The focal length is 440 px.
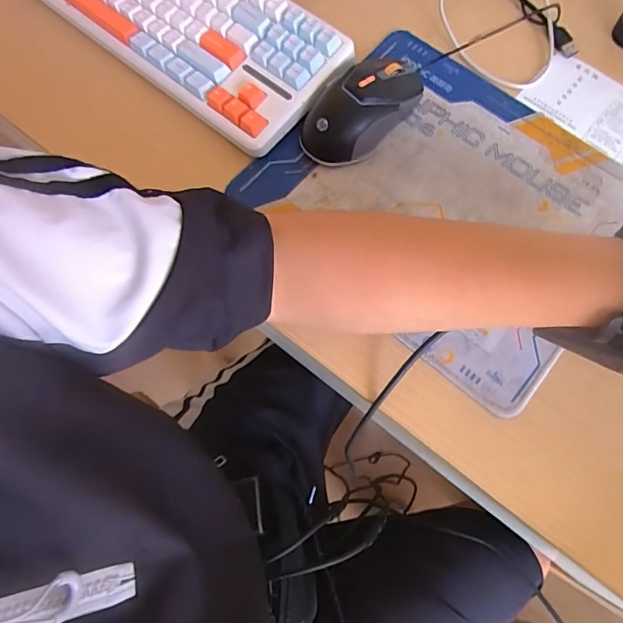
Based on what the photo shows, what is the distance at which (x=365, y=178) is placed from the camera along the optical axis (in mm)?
374

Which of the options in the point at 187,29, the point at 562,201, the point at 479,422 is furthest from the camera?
the point at 187,29

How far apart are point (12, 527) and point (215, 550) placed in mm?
121

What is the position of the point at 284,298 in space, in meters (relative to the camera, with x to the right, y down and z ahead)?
(-0.016, -0.008, 0.282)

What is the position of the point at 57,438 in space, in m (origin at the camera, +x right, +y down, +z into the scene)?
(-0.117, 0.060, 0.218)

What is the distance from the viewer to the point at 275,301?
0.284 metres

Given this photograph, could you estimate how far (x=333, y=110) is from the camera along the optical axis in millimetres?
364

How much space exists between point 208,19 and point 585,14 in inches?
16.42

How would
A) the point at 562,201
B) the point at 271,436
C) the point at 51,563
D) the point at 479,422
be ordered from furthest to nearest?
1. the point at 271,436
2. the point at 562,201
3. the point at 479,422
4. the point at 51,563

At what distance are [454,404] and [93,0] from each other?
19.42 inches

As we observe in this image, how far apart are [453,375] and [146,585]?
0.224 metres

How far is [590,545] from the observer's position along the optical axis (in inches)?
10.69

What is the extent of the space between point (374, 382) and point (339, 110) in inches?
8.81

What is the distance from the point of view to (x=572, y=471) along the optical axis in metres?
0.285

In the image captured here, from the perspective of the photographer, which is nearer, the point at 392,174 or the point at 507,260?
the point at 507,260

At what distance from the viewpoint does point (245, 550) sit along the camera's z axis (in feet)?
0.980

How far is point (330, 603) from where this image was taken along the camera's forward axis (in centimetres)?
42.8

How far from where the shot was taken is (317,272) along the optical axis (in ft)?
0.866

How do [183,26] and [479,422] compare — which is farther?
[183,26]

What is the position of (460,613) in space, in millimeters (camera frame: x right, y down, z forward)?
(149, 300, 416)

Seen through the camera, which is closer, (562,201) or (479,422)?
(479,422)

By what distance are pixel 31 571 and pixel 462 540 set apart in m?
0.394

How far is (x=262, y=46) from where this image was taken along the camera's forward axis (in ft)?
1.286
